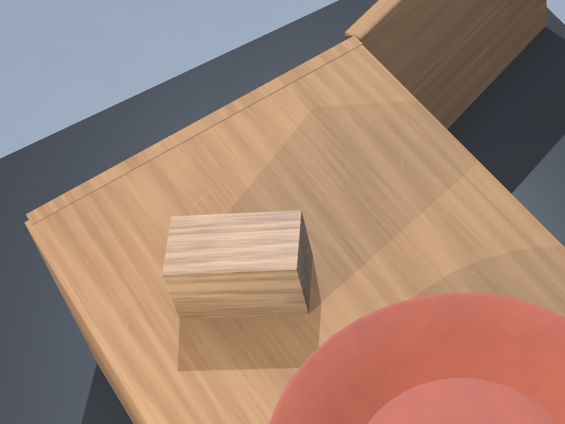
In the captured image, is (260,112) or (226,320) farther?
(260,112)

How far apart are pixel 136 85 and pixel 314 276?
64.38 inches

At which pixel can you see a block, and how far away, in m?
(239, 264), 0.725 m

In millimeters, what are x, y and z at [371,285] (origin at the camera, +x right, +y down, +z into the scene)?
(52, 43, 756)

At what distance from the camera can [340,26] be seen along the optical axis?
1144 millimetres

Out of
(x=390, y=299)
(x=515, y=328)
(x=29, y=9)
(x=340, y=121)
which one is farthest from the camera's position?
(x=29, y=9)

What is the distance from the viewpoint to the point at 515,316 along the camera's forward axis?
70.3 centimetres

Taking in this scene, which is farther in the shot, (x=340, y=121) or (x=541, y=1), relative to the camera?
(x=541, y=1)

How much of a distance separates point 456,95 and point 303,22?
7.42 inches

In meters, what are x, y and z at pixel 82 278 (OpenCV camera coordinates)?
(-0.122, 0.041, 0.795)

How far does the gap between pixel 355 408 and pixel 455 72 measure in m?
0.392

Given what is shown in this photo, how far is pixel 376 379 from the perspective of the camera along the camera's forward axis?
0.705 meters

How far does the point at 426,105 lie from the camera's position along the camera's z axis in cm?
100.0

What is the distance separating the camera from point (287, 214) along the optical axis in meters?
0.742

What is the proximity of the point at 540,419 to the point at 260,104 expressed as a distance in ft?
0.973

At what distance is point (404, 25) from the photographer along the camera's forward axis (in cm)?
92.2

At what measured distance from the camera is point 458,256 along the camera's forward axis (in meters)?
0.758

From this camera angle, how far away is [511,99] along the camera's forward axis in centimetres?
105.7
